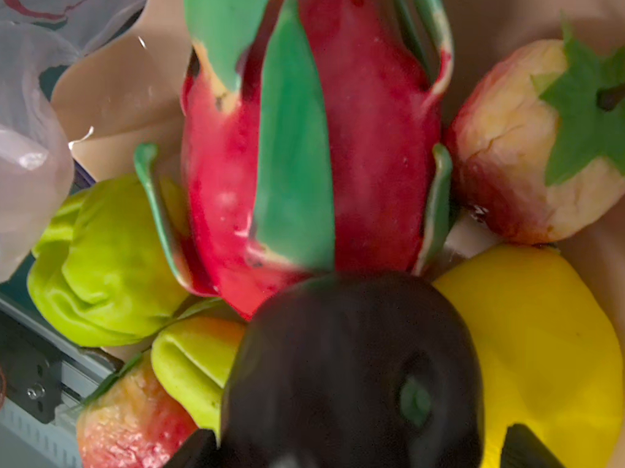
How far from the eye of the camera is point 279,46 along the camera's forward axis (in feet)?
0.322

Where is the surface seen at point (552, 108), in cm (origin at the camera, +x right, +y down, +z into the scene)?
(6.0, -3.0, 9.7)

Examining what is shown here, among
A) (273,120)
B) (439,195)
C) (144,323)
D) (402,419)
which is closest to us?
(402,419)

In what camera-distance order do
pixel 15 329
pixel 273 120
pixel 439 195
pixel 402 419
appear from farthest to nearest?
1. pixel 15 329
2. pixel 439 195
3. pixel 273 120
4. pixel 402 419

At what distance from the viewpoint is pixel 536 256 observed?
12.3 cm

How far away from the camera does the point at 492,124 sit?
107 mm

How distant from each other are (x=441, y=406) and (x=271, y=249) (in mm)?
55

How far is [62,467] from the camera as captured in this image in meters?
0.399

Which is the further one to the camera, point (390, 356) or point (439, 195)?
point (439, 195)

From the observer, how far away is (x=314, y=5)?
4.16 inches

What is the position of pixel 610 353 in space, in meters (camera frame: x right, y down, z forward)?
(0.089, 0.033, 0.115)

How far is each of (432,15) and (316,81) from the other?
1.44 inches

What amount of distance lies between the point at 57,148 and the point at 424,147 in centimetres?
11.3

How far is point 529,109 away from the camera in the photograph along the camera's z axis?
100 millimetres

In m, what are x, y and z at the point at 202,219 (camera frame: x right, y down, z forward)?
(-0.031, -0.004, 0.125)

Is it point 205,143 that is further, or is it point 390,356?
point 205,143

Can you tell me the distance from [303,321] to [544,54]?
0.089 m

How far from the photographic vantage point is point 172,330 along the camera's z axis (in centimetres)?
16.0

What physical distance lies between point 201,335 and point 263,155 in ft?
0.268

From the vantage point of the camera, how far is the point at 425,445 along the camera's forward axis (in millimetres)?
80

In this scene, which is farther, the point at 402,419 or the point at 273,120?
the point at 273,120

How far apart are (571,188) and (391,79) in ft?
0.176

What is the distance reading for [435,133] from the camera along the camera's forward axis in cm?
12.0
